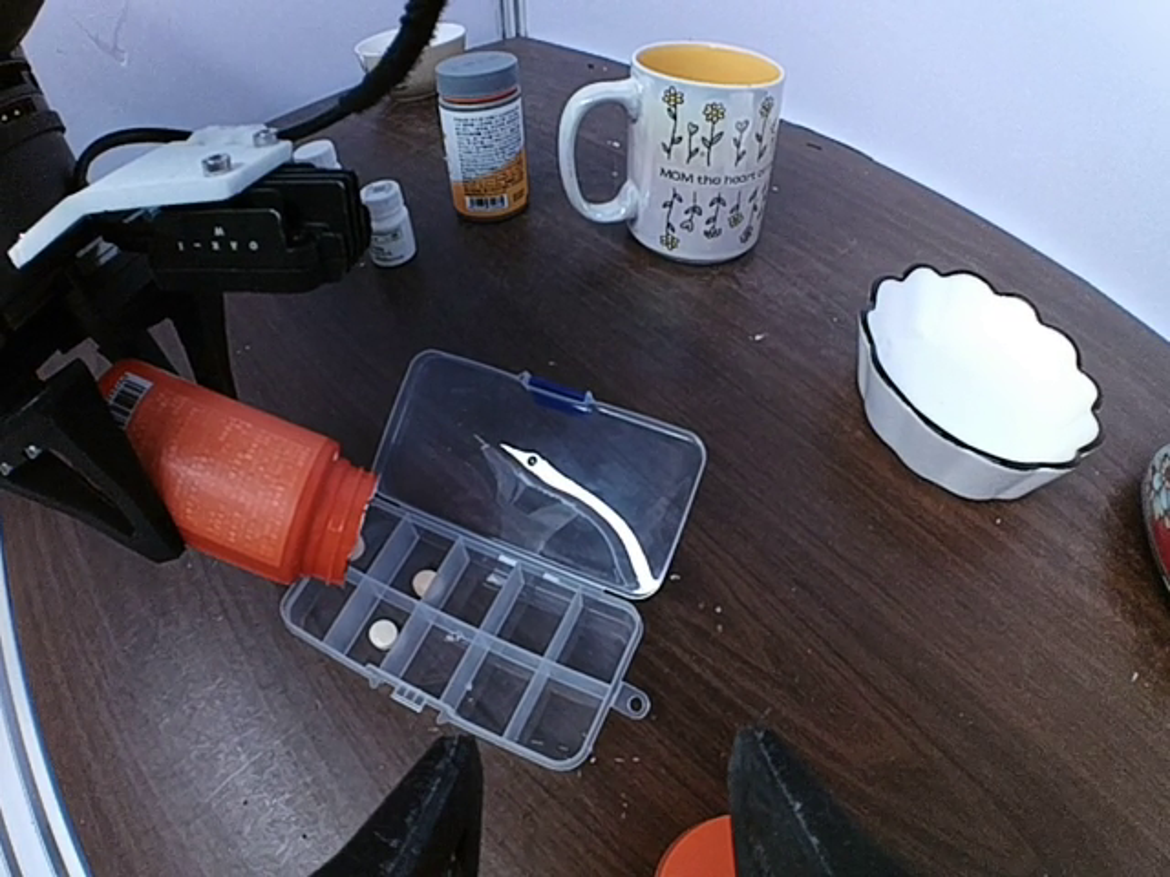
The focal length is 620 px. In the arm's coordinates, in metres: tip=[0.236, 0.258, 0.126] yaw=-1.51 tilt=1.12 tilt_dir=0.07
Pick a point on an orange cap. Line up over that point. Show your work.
Orange cap: at (704, 850)
Spot straight below the gripper: (607, 824)
Offset right in the picture ≈ 0.032 m
Offset up in the picture ≈ -0.011 m
Picture right, in the arm's axes = (cos(yaw), sin(yaw)) = (cos(-1.51), sin(-1.51)) = (0.061, -0.998)
Picture up, in the arm's axes = (-sin(yaw), cos(yaw)) = (0.998, 0.061)
Move = offset right × picture right + offset up × picture up = 0.032 × (0.061, -0.998) + (-0.011) × (0.998, 0.061) = (-0.009, -0.033) m
Target = tip + move = (0.236, 0.258) + (-0.009, -0.033) = (0.227, 0.225) m
Length of the move = √((-0.009)² + (-0.033)²) = 0.034 m
Already lined up (within 0.02 m)? 0.034 ≥ 0.02, so no
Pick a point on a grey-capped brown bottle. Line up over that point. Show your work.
Grey-capped brown bottle: at (483, 132)
Spot straight below the gripper: (607, 824)
Offset right in the picture ≈ -0.070 m
Offset up in the picture ≈ 0.350 m
Picture right, in the arm's axes = (cos(yaw), sin(yaw)) = (cos(-1.51), sin(-1.51)) = (0.061, -0.998)
Picture up, in the arm's axes = (-sin(yaw), cos(yaw)) = (0.998, 0.061)
Move = offset right × picture right + offset up × picture up = -0.070 × (0.061, -0.998) + 0.350 × (0.998, 0.061) = (0.345, 0.091) m
Target = tip + move = (0.236, 0.258) + (0.345, 0.091) = (0.581, 0.349) m
Length of the move = √(0.345² + 0.091²) = 0.357 m
Already lined up (within 0.02 m)? 0.357 ≥ 0.02, so no
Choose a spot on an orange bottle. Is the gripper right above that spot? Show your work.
Orange bottle: at (229, 472)
Spot straight below the gripper: (607, 824)
Offset right in the picture ≈ -0.113 m
Offset up in the picture ≈ 0.081 m
Picture right, in the arm's axes = (cos(yaw), sin(yaw)) = (cos(-1.51), sin(-1.51)) = (0.061, -0.998)
Picture up, in the arm's axes = (-sin(yaw), cos(yaw)) = (0.998, 0.061)
Move = offset right × picture right + offset up × picture up = -0.113 × (0.061, -0.998) + 0.081 × (0.998, 0.061) = (0.074, 0.118) m
Target = tip + move = (0.236, 0.258) + (0.074, 0.118) = (0.310, 0.376) m
Length of the move = √(0.074² + 0.118²) = 0.139 m
Lined up (within 0.02 m)? 0.139 ≥ 0.02, so no
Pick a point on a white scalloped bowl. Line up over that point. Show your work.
White scalloped bowl: at (978, 375)
Spot straight below the gripper: (607, 824)
Offset right in the picture ≈ 0.210 m
Offset up in the picture ≈ 0.200 m
Picture right, in the arm's axes = (cos(yaw), sin(yaw)) = (cos(-1.51), sin(-1.51)) = (0.061, -0.998)
Picture up, in the arm's axes = (-sin(yaw), cos(yaw)) = (0.998, 0.061)
Move = offset right × picture right + offset up × picture up = 0.210 × (0.061, -0.998) + 0.200 × (0.998, 0.061) = (0.212, -0.197) m
Target = tip + move = (0.236, 0.258) + (0.212, -0.197) = (0.448, 0.061) m
Length of the move = √(0.212² + (-0.197)²) = 0.289 m
Already lined up (within 0.02 m)? 0.289 ≥ 0.02, so no
